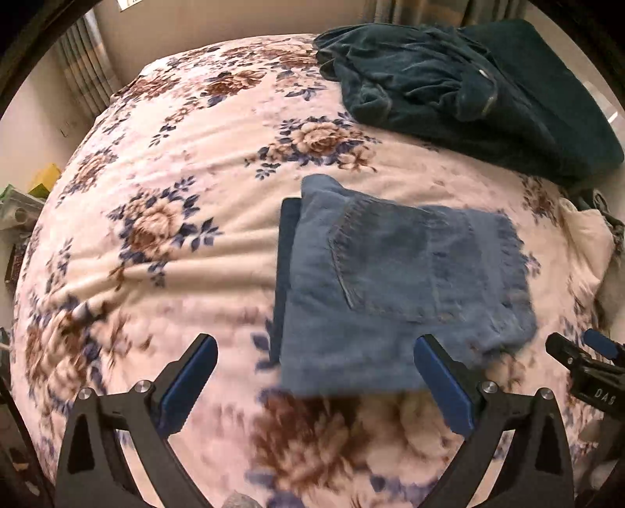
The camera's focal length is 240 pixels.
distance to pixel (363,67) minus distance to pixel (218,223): 4.7 inches
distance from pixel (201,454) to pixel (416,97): 25.4 inches
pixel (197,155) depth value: 13.1 inches
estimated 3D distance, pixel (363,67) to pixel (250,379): 24.4 inches
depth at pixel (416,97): 14.0 inches
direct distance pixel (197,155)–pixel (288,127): 6.4 inches
